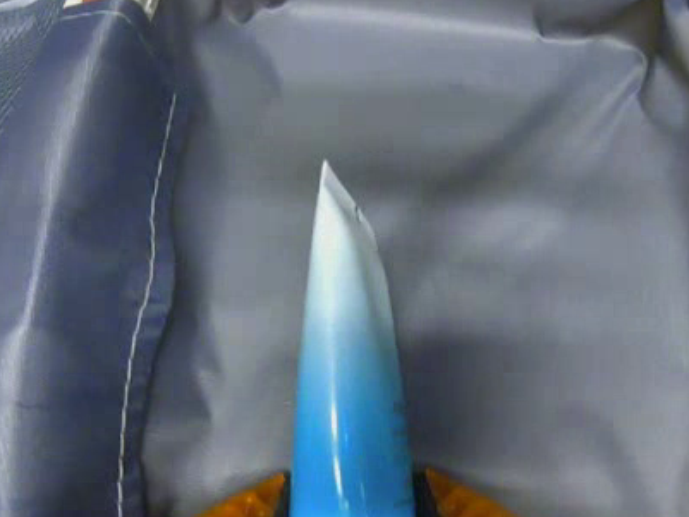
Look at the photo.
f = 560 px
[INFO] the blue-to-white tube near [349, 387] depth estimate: 0.127 m
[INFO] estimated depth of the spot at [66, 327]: 0.109 m
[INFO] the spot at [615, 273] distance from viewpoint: 0.163 m
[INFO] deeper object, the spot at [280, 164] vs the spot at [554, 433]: the spot at [280, 164]
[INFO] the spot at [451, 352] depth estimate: 0.155 m
